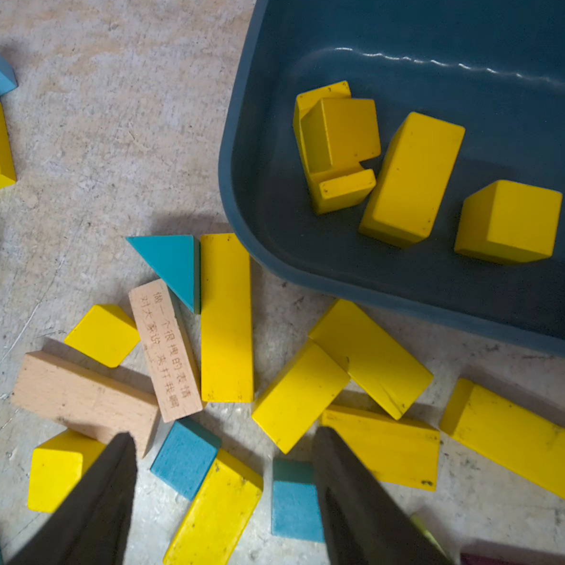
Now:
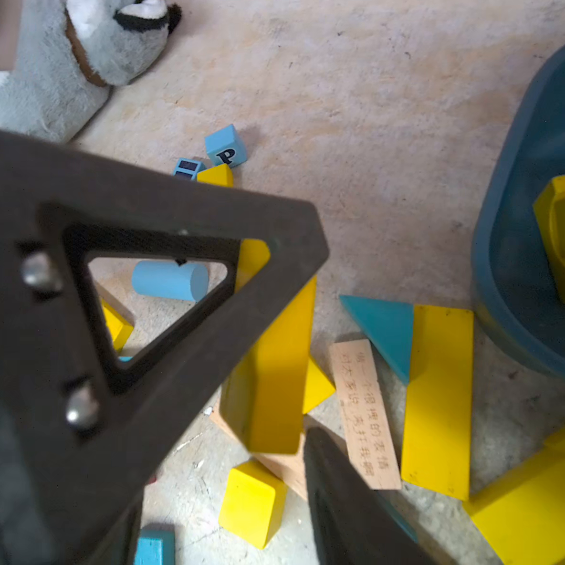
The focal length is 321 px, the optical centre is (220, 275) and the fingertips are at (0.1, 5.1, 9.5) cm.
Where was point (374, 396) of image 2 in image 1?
[173, 332]
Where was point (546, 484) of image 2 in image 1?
[300, 369]
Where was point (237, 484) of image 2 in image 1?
[43, 462]
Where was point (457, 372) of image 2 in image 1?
[239, 292]
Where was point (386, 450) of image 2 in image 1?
[187, 379]
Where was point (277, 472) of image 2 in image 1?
[91, 434]
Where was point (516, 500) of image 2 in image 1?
[281, 389]
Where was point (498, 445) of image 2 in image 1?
[277, 346]
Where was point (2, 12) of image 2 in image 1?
out of view
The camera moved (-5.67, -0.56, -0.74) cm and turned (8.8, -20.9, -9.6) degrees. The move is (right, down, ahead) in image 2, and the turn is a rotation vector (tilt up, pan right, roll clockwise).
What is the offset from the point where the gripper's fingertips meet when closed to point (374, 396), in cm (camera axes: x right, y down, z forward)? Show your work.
Match in image 1: (173, 332)
Lens distortion: small
Without the rotation = (173, 332) rotated by (-8.8, 20.9, 9.6) degrees = (278, 387)
Disparity in x = 278 - 374 = -96 px
Pixels from centre = 278 - 220 = 58 px
Depth = (focal length × move right - pixels from centre × move ahead) / disparity = (321 × (-5.67) - 58 × (-0.74)) / (-96) = (-1820.07 - (-42.92)) / (-96) = -1777.15 / (-96) = 18.5 cm
Right of the camera ≈ 8.9 cm
Down from the camera ≈ 6.5 cm
From the fingertips = (right, down, depth) - fingertips = (8.9, 6.5, 18.5) - (0.1, 5.1, 9.5) = (8.8, 1.4, 9.0) cm
Would the fingertips close on that exact spot? no
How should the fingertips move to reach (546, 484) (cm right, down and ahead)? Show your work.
Match in image 1: (300, 369)
Lens distortion: small
Without the rotation = (300, 369) rotated by (-8.8, 20.9, 9.6) degrees = (427, 476)
Disparity in x = 427 - 546 = -119 px
Pixels from centre = 427 - 220 = 207 px
Depth = (focal length × move right - pixels from centre × move ahead) / disparity = (321 × (-5.67) - 207 × (-0.74)) / (-119) = (-1820.07 - (-153.18)) / (-119) = -1666.89 / (-119) = 14.0 cm
Right of the camera ≈ 14.3 cm
Down from the camera ≈ 8.6 cm
From the fingertips = (right, down, depth) - fingertips = (14.3, 8.6, 14.0) - (0.1, 5.1, 9.5) = (14.2, 3.5, 4.5) cm
Would the fingertips close on that exact spot? no
